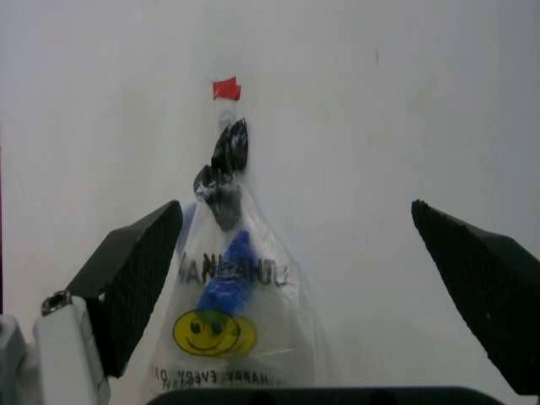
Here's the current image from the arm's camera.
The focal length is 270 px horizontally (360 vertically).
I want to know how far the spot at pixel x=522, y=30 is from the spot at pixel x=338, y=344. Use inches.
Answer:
16.0 inches or so.
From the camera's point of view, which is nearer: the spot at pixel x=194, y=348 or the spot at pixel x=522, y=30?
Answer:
Should be the spot at pixel x=522, y=30.
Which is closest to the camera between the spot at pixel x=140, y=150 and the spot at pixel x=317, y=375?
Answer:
It's the spot at pixel x=317, y=375.
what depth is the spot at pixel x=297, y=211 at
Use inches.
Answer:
I'd estimate 18.2 inches.
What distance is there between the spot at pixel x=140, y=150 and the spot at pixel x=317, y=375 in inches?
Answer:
My estimate is 19.4 inches.
